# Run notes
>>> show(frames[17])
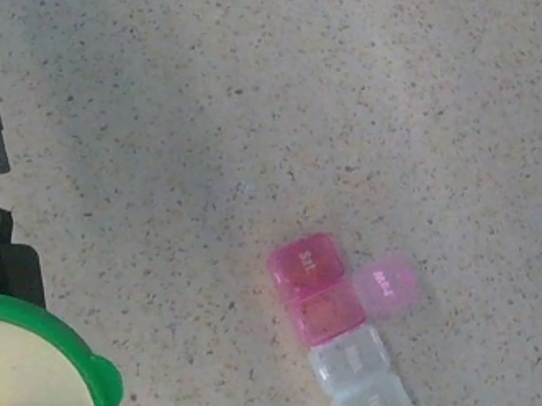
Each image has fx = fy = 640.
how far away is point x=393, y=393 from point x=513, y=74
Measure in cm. ~25.6 centimetres
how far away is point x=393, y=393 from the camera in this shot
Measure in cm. 35.7 centimetres or so.
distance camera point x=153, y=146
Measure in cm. Somewhere near 38.3 centimetres.
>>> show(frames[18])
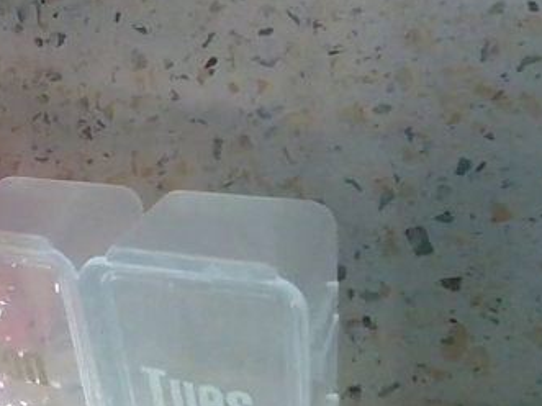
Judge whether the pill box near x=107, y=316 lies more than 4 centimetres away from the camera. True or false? True.
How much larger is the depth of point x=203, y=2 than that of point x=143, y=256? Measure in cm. It's 3.4 centimetres deeper.
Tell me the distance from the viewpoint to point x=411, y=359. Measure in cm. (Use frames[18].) Roughly 9.7 centimetres from the viewpoint.
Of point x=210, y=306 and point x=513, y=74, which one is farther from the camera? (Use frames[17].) point x=513, y=74
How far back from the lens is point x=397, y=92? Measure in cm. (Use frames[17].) Roughly 44.4 centimetres.
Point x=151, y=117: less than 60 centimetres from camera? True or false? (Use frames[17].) True.
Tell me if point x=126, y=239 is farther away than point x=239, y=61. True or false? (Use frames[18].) False.
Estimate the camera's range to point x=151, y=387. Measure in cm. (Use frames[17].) Around 34.2 centimetres.
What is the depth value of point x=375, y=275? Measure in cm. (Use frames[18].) Around 10.0 centimetres.
